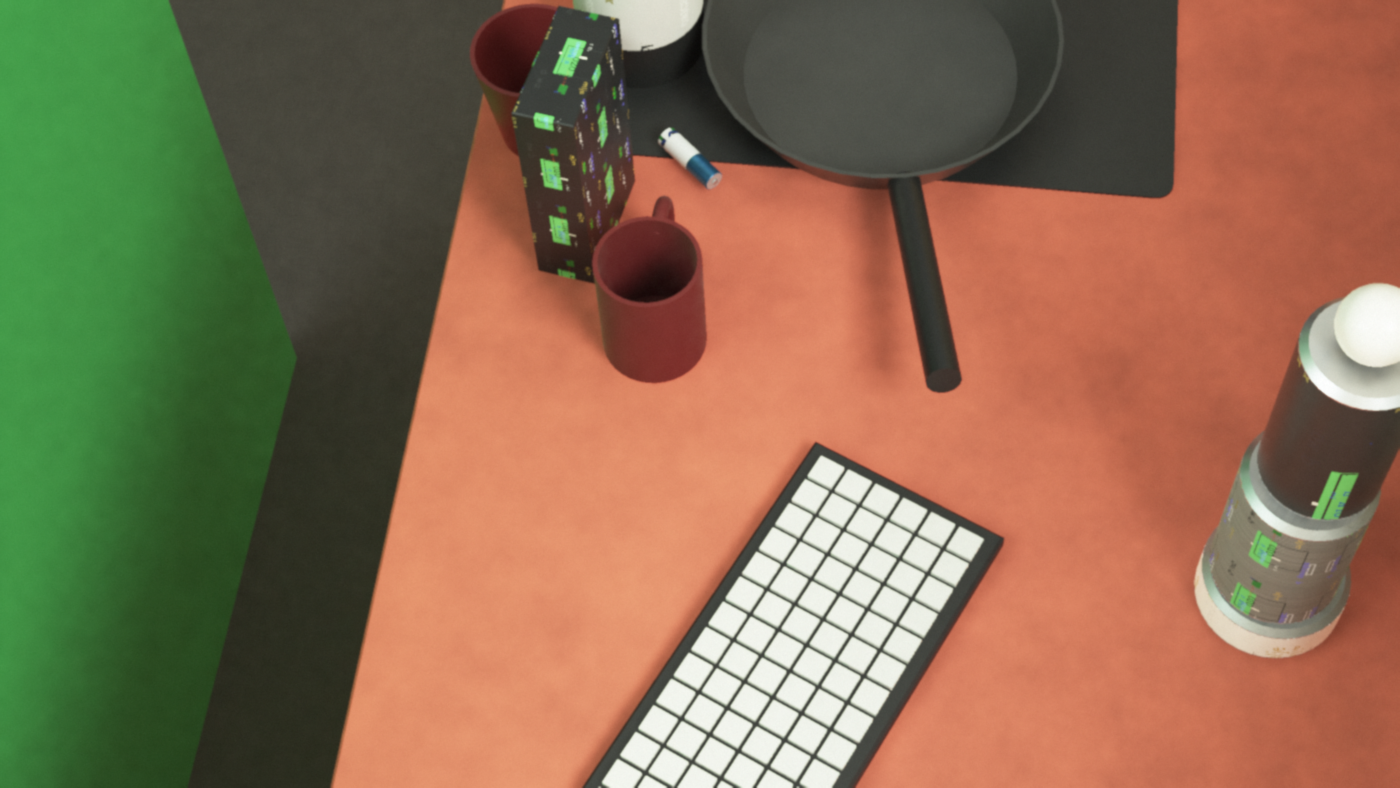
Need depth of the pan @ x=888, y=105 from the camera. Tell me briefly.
Maybe 1.50m.

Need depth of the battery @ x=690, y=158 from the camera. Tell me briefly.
Maybe 1.47m.

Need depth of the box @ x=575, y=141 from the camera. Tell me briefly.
Maybe 1.31m.

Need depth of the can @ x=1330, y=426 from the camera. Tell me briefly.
Maybe 1.09m.

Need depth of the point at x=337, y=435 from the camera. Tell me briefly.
Maybe 2.32m.

